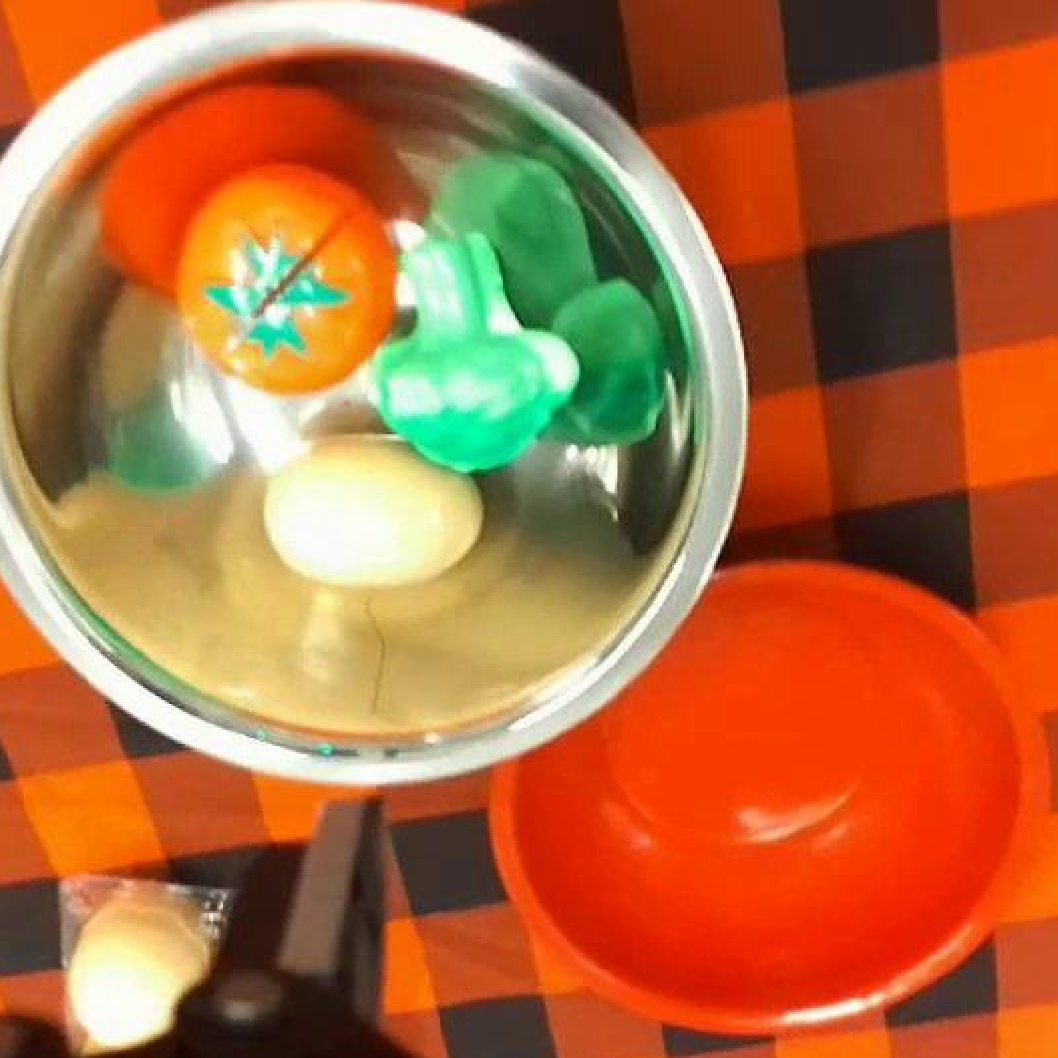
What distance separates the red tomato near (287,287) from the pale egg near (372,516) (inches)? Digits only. 2.8
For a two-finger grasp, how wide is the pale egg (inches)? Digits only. 1.8
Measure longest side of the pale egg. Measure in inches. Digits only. 2.5
